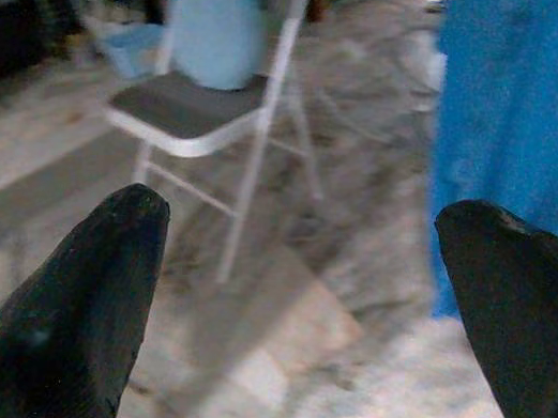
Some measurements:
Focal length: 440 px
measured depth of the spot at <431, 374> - 875 mm
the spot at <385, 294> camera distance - 1021 mm
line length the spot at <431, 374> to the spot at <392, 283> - 229 mm
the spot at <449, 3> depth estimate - 573 mm
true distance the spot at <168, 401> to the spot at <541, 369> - 919 mm
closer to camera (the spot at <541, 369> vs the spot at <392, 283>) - the spot at <541, 369>
